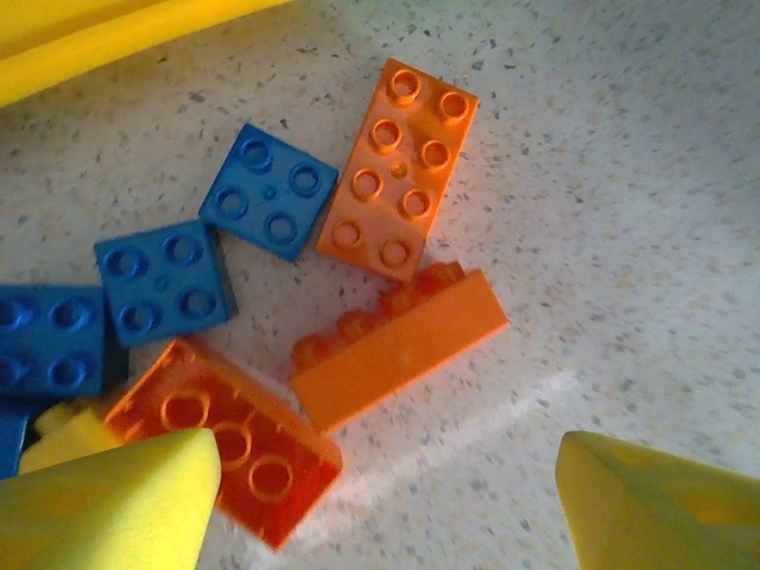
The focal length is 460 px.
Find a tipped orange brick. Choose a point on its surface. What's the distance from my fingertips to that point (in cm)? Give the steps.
Where the fingertips would meet: pixel (386, 454), depth ≈ 9.3 cm
Tipped orange brick: pixel (398, 344), depth ≈ 13.0 cm
Ahead = object depth - fingertip depth = 13.0 - 9.3 = 3.7 cm
Right of the fingertips ≈ 0.4 cm
Down from the fingertips ≈ -1.7 cm
Straight-line distance = √(ahead² + right² + down²) = √(3.7² + 0.4² + (-1.7)²) = 4.1 cm
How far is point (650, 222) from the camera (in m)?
0.174
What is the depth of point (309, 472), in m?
0.137
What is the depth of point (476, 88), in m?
0.164
